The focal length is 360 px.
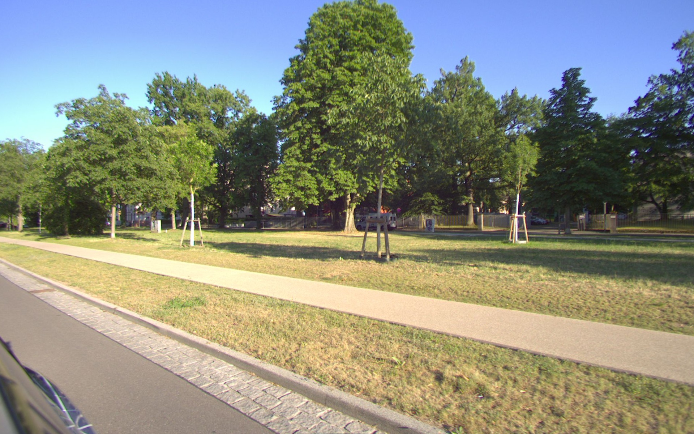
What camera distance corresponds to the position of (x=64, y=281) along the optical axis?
934cm

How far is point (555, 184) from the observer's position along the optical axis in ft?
80.3

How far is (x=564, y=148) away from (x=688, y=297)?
23442 mm

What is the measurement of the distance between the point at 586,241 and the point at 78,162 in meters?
27.7

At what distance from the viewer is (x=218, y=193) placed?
54.1 meters

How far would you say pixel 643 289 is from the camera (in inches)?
229

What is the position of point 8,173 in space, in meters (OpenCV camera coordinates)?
(-38.34, -4.76, 41.45)

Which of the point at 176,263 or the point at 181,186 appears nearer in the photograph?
the point at 176,263

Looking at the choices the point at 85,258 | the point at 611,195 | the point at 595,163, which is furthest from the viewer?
the point at 611,195

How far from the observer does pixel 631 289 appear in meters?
5.89

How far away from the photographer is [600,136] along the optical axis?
2392cm

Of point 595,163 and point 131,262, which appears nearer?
point 131,262

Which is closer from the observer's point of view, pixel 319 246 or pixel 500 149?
pixel 319 246

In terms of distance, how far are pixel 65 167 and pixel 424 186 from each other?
115 ft

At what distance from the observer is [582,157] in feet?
77.7

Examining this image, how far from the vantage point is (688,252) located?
40.6 feet

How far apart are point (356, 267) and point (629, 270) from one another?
6270 mm

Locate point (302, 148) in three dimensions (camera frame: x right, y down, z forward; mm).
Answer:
(-3099, -5115, 28410)

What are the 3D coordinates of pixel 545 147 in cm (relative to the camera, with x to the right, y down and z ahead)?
(1400, -456, 2469)

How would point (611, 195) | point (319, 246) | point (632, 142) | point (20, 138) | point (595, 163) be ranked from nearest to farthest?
point (319, 246) < point (595, 163) < point (611, 195) < point (632, 142) < point (20, 138)

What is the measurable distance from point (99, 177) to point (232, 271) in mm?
15858

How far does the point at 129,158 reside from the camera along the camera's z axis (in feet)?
69.5

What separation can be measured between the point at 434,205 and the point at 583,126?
33330 mm
